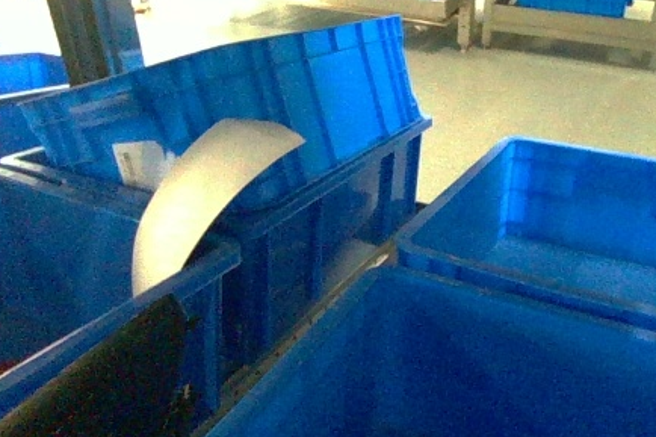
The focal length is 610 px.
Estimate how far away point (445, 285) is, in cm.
48.1
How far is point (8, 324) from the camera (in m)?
0.655
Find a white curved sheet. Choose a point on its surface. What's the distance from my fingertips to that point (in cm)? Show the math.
Where the fingertips would meet: at (451, 323), depth ~ 10.0 cm
White curved sheet: at (209, 194), depth ~ 49.2 cm
Ahead = object depth - fingertip depth = 49.2 - 10.0 = 39.2 cm
Right of the fingertips ~ -16.2 cm
Down from the fingertips ~ -1.6 cm
Total distance = sqrt(ahead**2 + right**2 + down**2) = sqrt(39.2**2 + (-16.2)**2 + (-1.6)**2) = 42.4 cm
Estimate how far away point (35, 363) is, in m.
0.360
